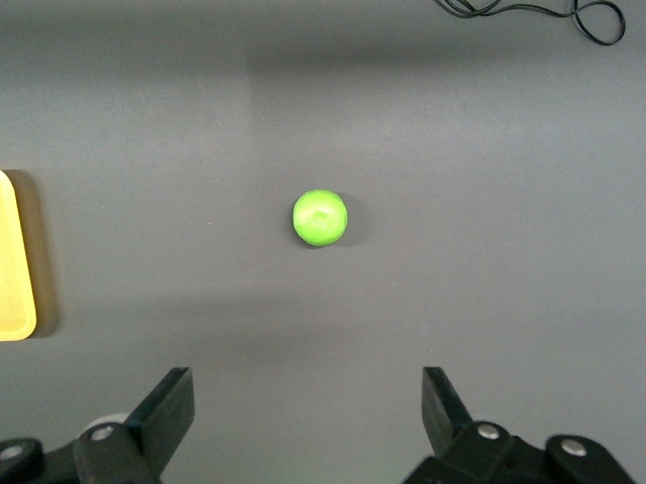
How far is the apple @ (319, 218) from where the picture was taken?
A) 5.7 centimetres
B) 51.7 centimetres
C) 11.9 centimetres
D) 24.8 centimetres
=> B
I want to know how far the spot at pixel (555, 205) is from the camera.
A) 57.8 centimetres
B) 81.5 centimetres
=> A
Where along the depth axis is the spot at pixel (512, 213), counting from the camera?
A) 58.2 centimetres
B) 107.1 centimetres
=> A
For this image, determine the depth of the spot at pixel (105, 304).
A) 35.6 centimetres
B) 106.5 centimetres
C) 61.6 centimetres
=> C
How far does the spot at pixel (555, 205) sit from the apple @ (319, 218)?
A) 24.3 centimetres
B) 16.5 centimetres
C) 35.7 centimetres
=> C
